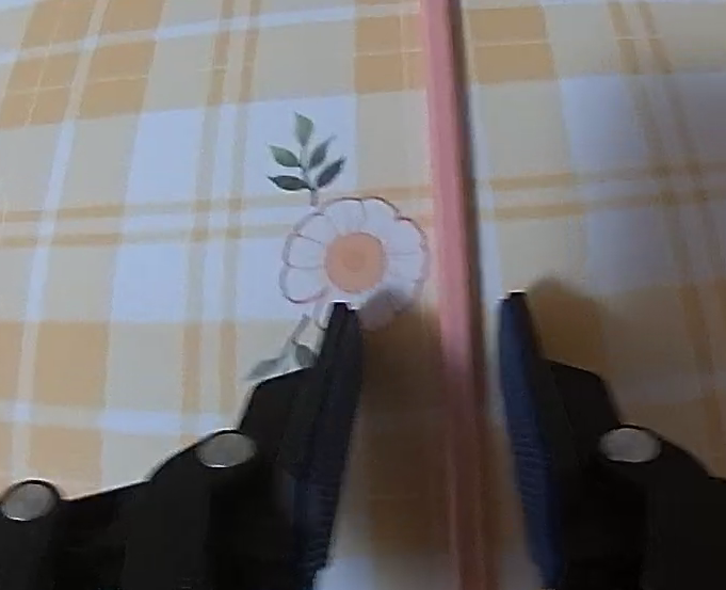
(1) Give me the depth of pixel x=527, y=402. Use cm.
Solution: Depth: 9 centimeters.
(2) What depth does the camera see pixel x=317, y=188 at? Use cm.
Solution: 14 centimeters or so.
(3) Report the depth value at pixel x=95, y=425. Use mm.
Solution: It's 133 millimeters away.
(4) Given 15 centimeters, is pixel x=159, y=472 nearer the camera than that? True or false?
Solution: true
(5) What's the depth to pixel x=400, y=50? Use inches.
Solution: That's 6 inches.
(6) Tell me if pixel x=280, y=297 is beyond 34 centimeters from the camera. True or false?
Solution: false
